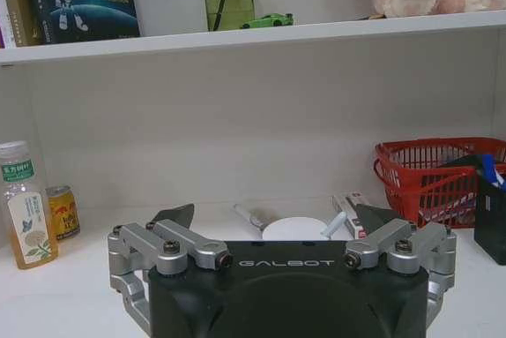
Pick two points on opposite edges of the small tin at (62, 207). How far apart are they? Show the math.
Actual size ≈ 9.7 cm
Edges: (58, 186), (68, 237)
Apparent size = √((68 − 58)² + (237 − 186)²) = 52 px
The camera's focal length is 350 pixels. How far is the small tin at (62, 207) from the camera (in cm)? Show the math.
Distance = focal length × actual size ÷ apparent size = 350 × 9.7 ÷ 52 = 65.3 cm
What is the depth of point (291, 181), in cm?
74.7
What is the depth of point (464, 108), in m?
0.702
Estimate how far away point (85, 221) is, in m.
0.715
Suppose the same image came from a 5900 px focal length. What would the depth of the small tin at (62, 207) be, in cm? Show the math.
Distance = focal length × actual size ÷ apparent size = 5900 × 9.7 ÷ 52 = 1100.6 cm
